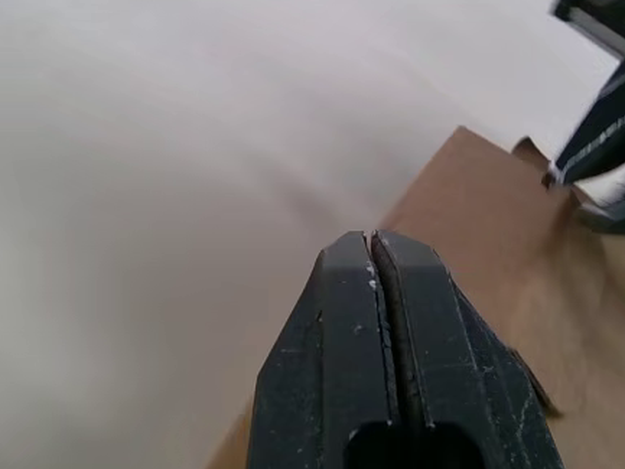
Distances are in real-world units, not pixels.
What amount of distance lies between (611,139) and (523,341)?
58mm

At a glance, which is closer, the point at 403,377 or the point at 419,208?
the point at 403,377

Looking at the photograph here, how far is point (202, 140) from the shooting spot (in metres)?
0.204

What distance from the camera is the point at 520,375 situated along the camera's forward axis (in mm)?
65

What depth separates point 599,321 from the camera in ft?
0.437

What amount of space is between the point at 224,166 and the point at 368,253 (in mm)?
123

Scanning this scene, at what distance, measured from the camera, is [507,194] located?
0.138m

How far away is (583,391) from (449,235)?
43 mm

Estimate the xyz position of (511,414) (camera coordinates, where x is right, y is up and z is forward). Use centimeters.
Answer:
(2.1, -1.9, 6.0)

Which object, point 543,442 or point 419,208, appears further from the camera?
point 419,208

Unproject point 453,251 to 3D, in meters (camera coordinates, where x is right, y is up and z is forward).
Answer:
(0.029, -0.003, 0.118)

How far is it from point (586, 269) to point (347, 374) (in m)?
0.100

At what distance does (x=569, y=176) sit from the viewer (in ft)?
0.470

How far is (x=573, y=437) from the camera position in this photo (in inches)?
4.41

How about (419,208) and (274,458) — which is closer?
(274,458)

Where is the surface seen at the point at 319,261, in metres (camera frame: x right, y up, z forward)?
(0.001, -0.004, 0.088)

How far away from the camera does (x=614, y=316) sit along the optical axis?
13.6 cm

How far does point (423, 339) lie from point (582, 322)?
0.082m

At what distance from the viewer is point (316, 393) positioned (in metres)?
0.063

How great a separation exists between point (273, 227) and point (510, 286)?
88mm

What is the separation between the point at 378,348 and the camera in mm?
65
